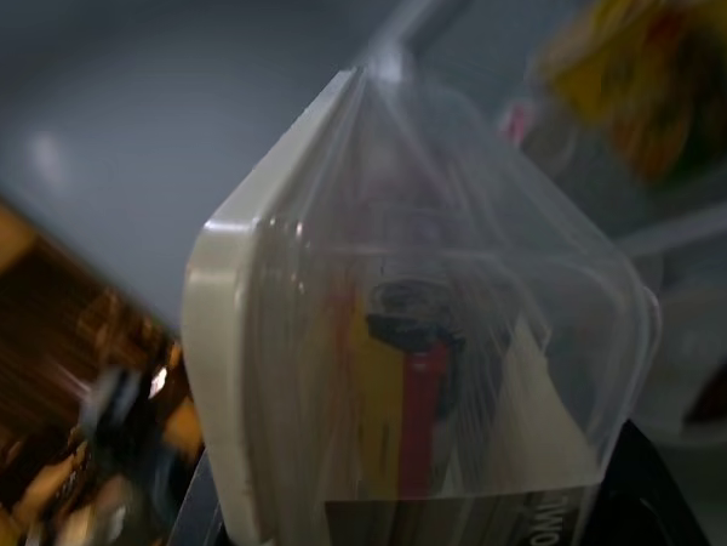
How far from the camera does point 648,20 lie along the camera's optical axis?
26.1cm

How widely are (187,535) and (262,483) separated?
13 mm

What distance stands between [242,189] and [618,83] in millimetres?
301

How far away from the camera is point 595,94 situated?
310 mm

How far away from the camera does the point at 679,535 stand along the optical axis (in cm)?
6.1

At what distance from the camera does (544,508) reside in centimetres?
6.6

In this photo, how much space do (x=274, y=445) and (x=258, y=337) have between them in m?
0.015

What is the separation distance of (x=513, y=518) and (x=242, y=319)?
1.74 inches

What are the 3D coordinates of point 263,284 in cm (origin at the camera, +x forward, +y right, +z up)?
(6.0, -1.2, -0.1)

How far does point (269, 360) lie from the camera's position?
61mm

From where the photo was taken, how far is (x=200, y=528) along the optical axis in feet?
0.212

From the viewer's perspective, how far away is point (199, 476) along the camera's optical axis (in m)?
0.069

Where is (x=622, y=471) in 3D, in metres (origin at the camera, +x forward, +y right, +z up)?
(0.065, 0.034, -0.026)

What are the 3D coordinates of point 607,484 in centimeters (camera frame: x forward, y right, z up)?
(6.5, 3.2, -2.8)

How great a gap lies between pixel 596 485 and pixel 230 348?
0.166 ft

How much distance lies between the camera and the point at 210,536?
64 millimetres

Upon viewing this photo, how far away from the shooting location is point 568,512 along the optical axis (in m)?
0.066
